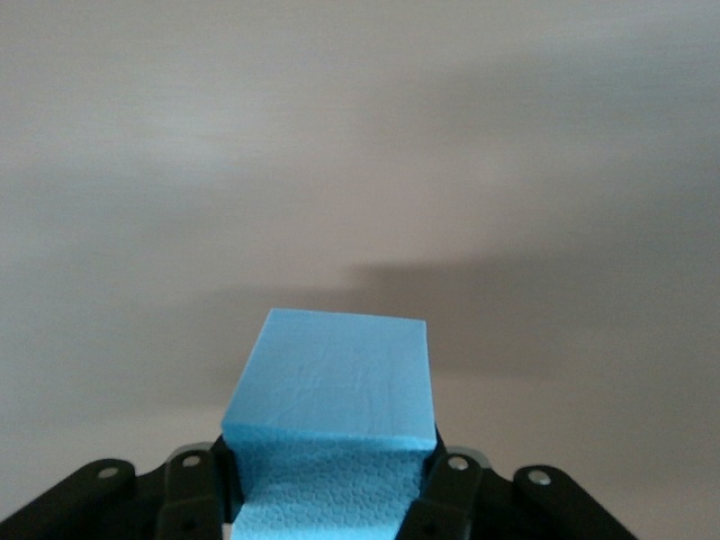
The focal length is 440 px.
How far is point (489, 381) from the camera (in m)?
0.24
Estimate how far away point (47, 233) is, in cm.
22.6
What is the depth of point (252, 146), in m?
0.20
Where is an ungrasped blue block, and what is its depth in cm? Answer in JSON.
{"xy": [329, 422], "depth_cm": 12.3}
